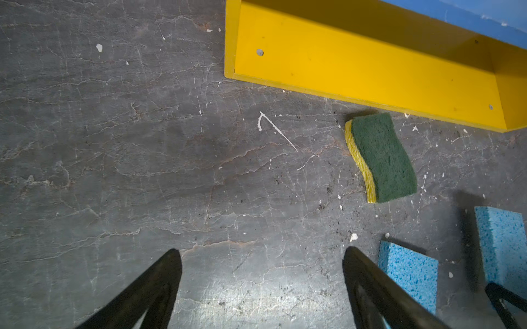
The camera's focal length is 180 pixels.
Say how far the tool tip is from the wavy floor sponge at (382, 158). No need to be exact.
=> About 22 centimeters from the wavy floor sponge at (382, 158).
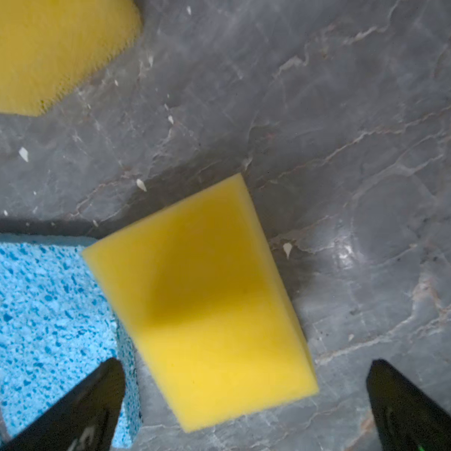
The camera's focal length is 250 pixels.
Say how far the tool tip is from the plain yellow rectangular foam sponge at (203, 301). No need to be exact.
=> About 3 centimeters from the plain yellow rectangular foam sponge at (203, 301).
